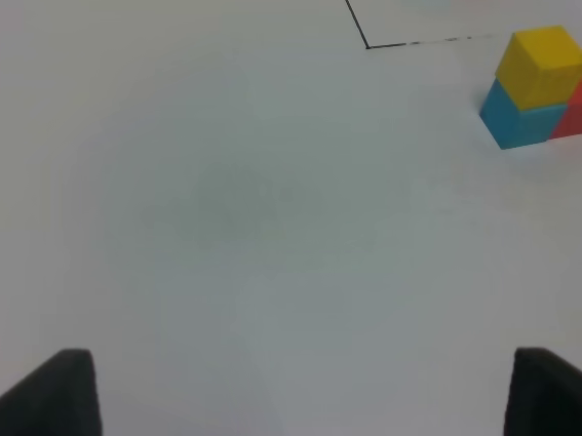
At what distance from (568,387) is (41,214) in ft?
1.159

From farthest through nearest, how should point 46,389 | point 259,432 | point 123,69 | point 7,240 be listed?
point 123,69
point 7,240
point 259,432
point 46,389

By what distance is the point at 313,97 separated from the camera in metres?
0.474

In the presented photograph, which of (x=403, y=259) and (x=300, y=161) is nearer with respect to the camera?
(x=403, y=259)

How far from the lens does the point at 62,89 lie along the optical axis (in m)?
0.449

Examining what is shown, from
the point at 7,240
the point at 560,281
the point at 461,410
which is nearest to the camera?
the point at 461,410

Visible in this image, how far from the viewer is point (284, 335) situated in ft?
1.182

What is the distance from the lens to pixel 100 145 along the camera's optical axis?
1.392 feet

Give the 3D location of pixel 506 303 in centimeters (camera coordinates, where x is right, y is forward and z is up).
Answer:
(13.4, 38.9, -5.3)

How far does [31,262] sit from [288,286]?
0.501 feet

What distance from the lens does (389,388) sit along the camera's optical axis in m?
0.349

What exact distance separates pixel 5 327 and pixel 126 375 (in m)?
0.275

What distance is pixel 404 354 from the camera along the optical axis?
0.362 metres

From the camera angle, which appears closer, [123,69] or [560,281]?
[560,281]

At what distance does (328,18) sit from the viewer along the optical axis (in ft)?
1.735

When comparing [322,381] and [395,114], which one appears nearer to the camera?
[322,381]

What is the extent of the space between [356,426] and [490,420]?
244mm

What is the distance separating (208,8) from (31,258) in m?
0.260

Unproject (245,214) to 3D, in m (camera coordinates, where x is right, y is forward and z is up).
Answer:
(-0.030, 0.406, 0.002)

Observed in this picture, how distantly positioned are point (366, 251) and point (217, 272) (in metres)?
0.097

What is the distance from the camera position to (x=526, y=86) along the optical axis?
1.402 ft

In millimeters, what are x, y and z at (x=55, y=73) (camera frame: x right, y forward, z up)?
(-171, 458, 106)

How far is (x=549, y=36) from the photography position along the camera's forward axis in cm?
42.8
